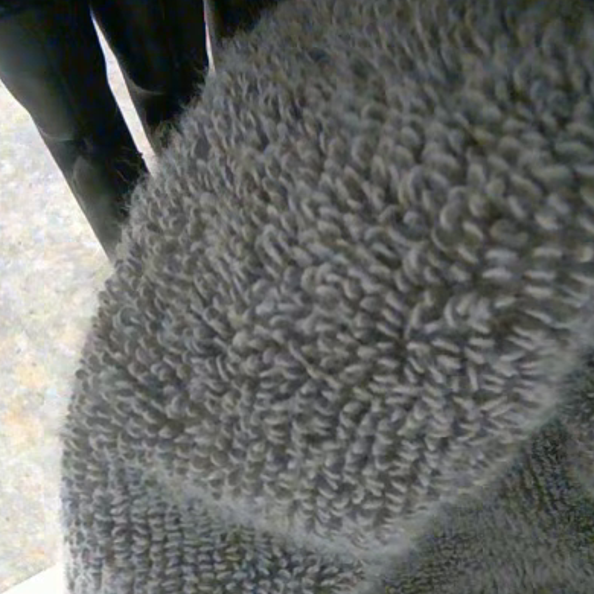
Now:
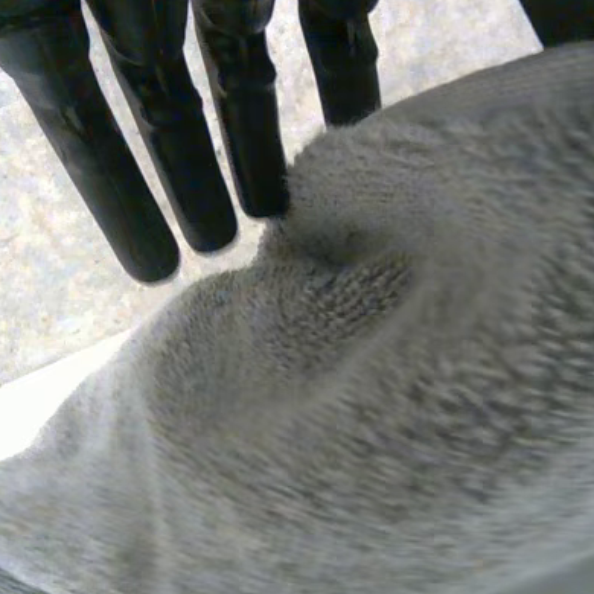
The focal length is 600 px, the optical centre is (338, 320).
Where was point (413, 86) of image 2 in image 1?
hidden
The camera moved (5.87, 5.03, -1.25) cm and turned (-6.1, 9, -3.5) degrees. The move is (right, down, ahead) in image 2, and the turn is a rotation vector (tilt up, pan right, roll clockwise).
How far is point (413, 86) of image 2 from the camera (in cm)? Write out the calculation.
Same point in image 1: hidden, so can't triangulate
Depth by eye ≈ 80.3 cm
